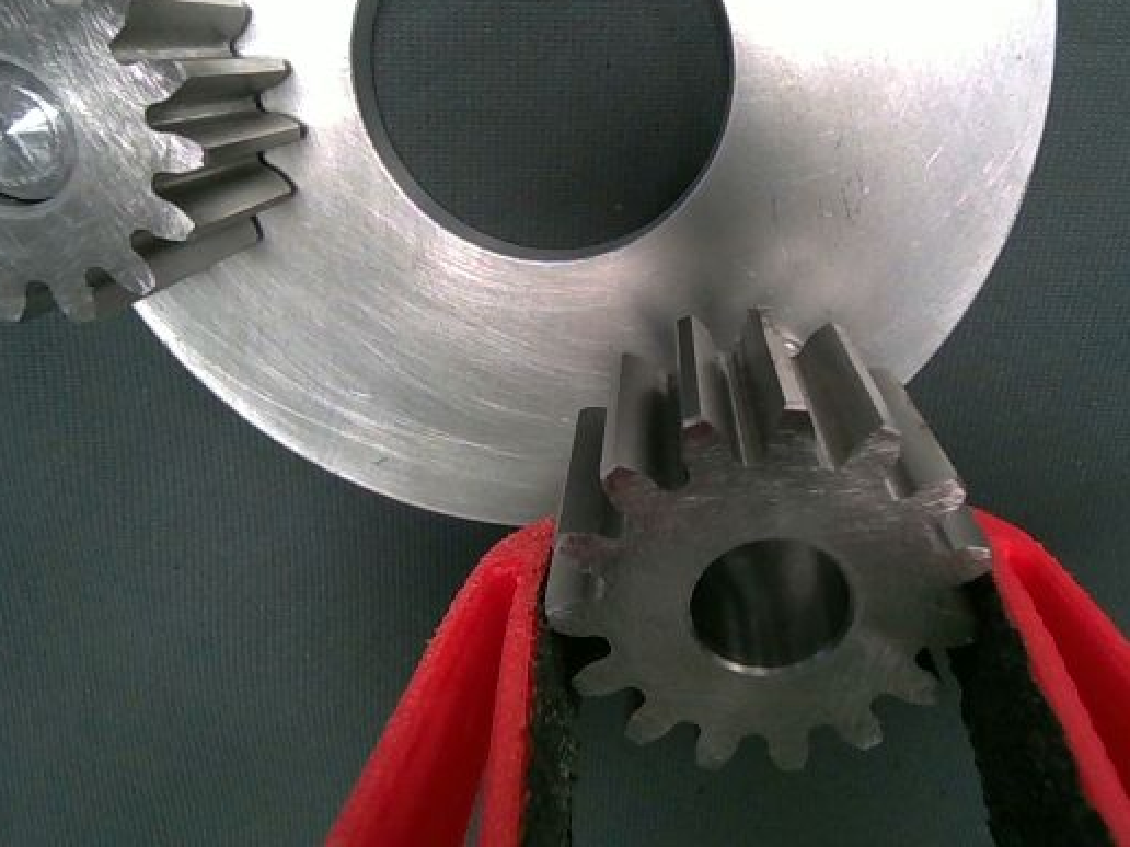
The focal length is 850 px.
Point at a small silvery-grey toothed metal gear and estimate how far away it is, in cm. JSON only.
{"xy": [767, 627], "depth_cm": 8.3}
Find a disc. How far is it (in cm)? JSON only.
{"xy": [425, 355], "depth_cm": 12.2}
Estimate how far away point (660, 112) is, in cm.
11.7
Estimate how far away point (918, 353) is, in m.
0.124
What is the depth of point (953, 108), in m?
0.113
